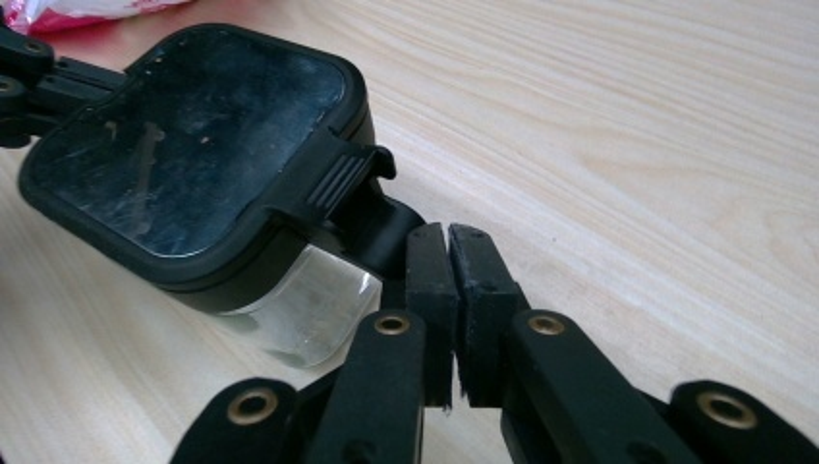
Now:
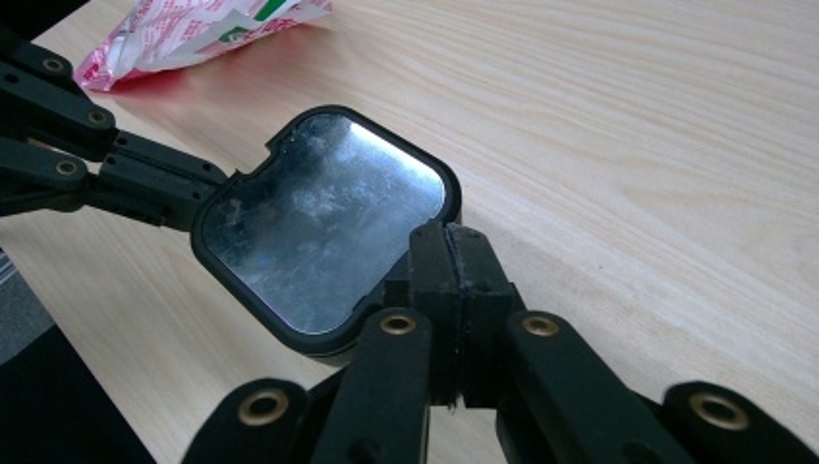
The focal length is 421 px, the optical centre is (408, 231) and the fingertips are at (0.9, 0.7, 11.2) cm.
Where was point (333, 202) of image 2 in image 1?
[209, 112]
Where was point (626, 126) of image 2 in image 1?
[589, 95]
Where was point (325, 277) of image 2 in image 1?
[199, 191]
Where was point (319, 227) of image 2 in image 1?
[191, 140]
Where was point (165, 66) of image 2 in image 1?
[85, 9]
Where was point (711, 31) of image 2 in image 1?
[681, 7]
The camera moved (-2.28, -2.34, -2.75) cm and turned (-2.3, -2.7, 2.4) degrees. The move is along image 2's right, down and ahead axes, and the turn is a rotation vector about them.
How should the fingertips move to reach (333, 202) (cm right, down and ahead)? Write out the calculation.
In image 1: (209, 112)
Lens distortion: small
With the camera's turn undone = (209, 112) rotated by (2.3, 2.7, -2.4) degrees = (226, 104)
Disparity in x = 226 - 333 = -107 px
Pixels from centre = 226 - 408 = -182 px
Depth = (focal length × move right - pixels from centre × move ahead) / disparity = (421 × (-2.28) - (-182) × (-2.75)) / (-107) = (-959.88 - 500.5) / (-107) = -1460.38 / (-107) = 13.6 cm
Right of the camera = (x - centre x) × depth / focal length = (333 - 408) × 13.6 / 421 = -2.4 cm
Down from the camera = (y - centre y) × depth / focal length = (202 - 231) × 13.6 / 421 = -0.9 cm
Offset = (right, down, depth) - fingertips = (-2.4, -0.9, 13.6) - (0.9, 0.7, 11.2) = (-3.3, -1.6, 2.4) cm
Would the fingertips close on that exact spot? no
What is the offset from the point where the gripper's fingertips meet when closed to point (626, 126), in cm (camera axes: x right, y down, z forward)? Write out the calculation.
In image 1: (589, 95)
Lens distortion: small
With the camera's turn undone = (589, 95) rotated by (2.3, 2.7, -2.4) degrees = (609, 65)
Disparity in y = 65 - 126 = -61 px
Pixels from centre = 65 - 231 = -166 px
Depth = (focal length × move down - pixels from centre × move ahead) / disparity = (421 × (-2.34) - (-166) × (-2.75)) / (-61) = (-985.14 - 456.5) / (-61) = -1441.64 / (-61) = 23.6 cm
Right of the camera = (x - centre x) × depth / focal length = (626 - 408) × 23.6 / 421 = 12.2 cm
Down from the camera = (y - centre y) × depth / focal length = (126 - 231) × 23.6 / 421 = -5.9 cm
Offset = (right, down, depth) - fingertips = (12.2, -5.9, 23.6) - (0.9, 0.7, 11.2) = (11.3, -6.6, 12.4) cm
Would the fingertips close on that exact spot? no
